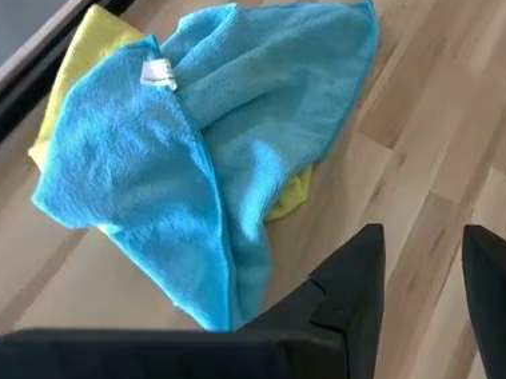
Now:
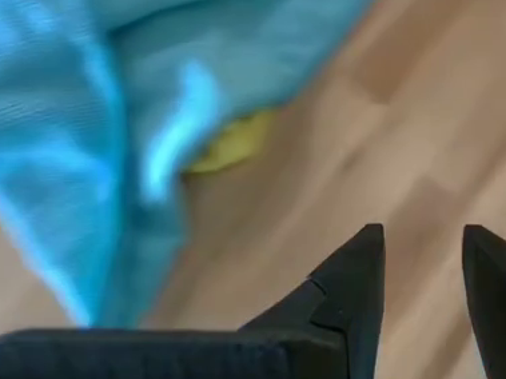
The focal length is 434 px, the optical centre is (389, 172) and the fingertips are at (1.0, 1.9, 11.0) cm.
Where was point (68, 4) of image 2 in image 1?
[174, 117]
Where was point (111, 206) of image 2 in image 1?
[220, 251]
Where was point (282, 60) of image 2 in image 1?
[316, 129]
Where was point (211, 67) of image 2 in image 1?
[270, 143]
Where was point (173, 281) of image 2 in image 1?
[266, 301]
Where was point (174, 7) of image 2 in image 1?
[239, 106]
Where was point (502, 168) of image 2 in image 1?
[486, 178]
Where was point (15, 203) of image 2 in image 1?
[154, 261]
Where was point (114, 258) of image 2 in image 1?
[228, 287]
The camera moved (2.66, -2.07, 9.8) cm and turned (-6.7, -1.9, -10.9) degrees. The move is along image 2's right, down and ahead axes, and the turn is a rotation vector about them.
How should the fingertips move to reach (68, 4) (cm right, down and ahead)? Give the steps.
Same point in image 1: (174, 117)
Lens distortion: small
With the camera's turn undone = (174, 117) rotated by (6.7, 1.9, 10.9) degrees = (205, 27)
Disparity in x = 205 - 68 = 137 px
Pixels from centre = 205 - 389 = -184 px
Depth = (focal length * move right - pixels from centre * move ahead) / disparity = (434 * 2.66 - (-184) * 9.8) / 137 = (1154.44 - (-1803.2)) / 137 = 2957.64 / 137 = 21.6 cm
Right of the camera ≈ -16.2 cm
Down from the camera ≈ -8.4 cm
From the fingertips = (right, down, depth) - fingertips = (-16.2, -8.4, 21.6) - (1.0, 1.9, 11.0) = (-17.2, -10.3, 10.6) cm
Between the fingers? no
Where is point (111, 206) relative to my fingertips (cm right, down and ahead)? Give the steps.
Same point in image 1: (220, 251)
Lens distortion: small
With the camera's turn undone = (220, 251) rotated by (6.7, 1.9, 10.9) degrees = (231, 168)
Disparity in x = 231 - 111 = 120 px
Pixels from centre = 231 - 389 = -158 px
Depth = (focal length * move right - pixels from centre * move ahead) / disparity = (434 * 2.66 - (-158) * 9.8) / 120 = (1154.44 - (-1548.4)) / 120 = 2702.84 / 120 = 22.5 cm
Right of the camera ≈ -14.6 cm
Down from the camera ≈ 1.8 cm
From the fingertips = (right, down, depth) - fingertips = (-14.6, 1.8, 22.5) - (1.0, 1.9, 11.0) = (-15.6, -0.1, 11.5) cm
Between the fingers? no
